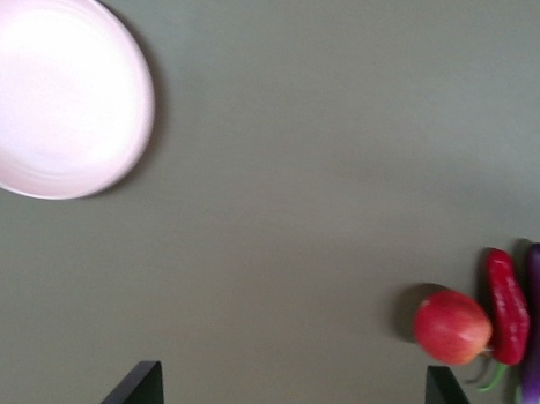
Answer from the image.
If you read the photo like a line of English text, does the red chili pepper @ 508,298 come after or before the middle? Format: JSON
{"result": "after"}
After exchanging the two side halves of this picture, would the right half contain the apple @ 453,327? Format: JSON
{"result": "no"}
